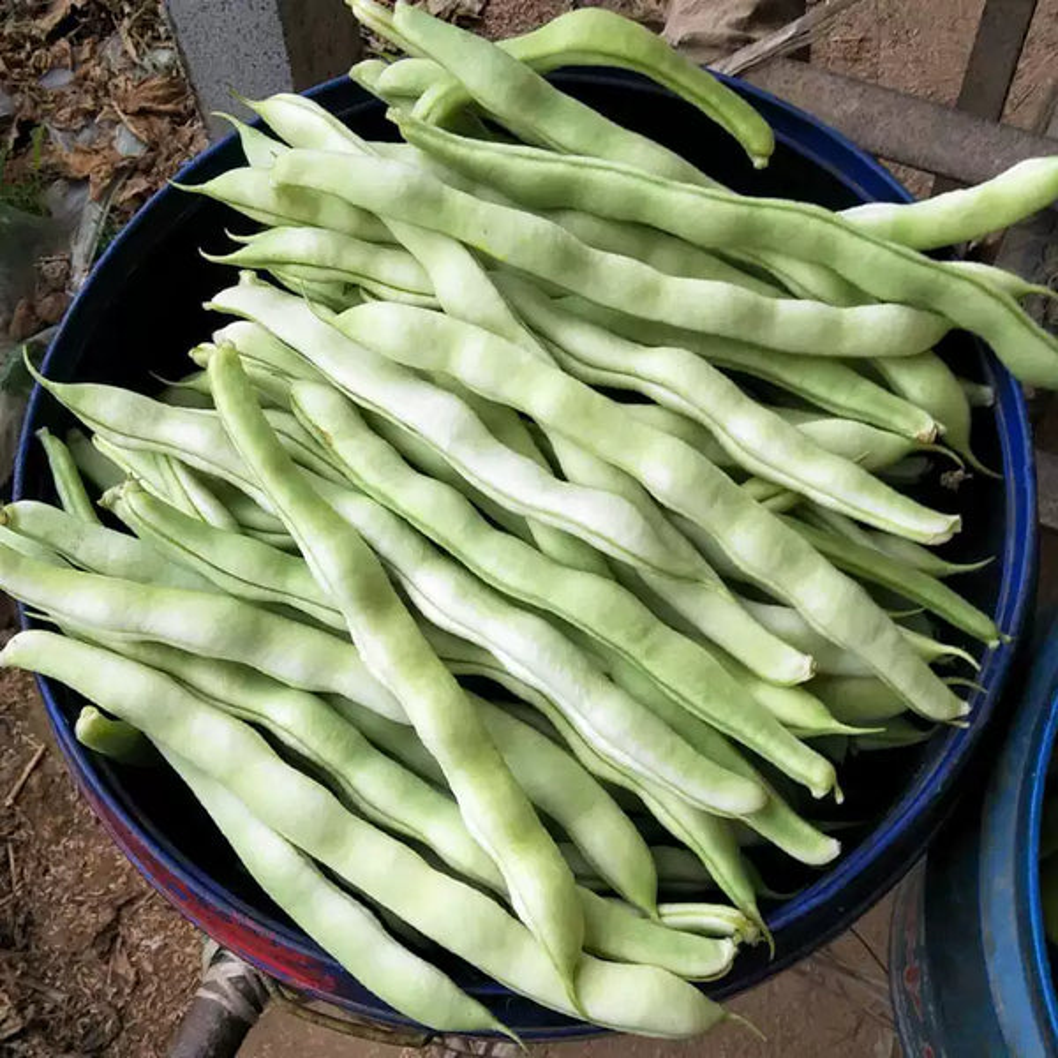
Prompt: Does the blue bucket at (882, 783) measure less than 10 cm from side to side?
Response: No

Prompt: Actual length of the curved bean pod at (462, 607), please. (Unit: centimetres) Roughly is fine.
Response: Roughly 21 cm

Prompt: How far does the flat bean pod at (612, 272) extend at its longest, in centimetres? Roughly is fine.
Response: Roughly 20 cm

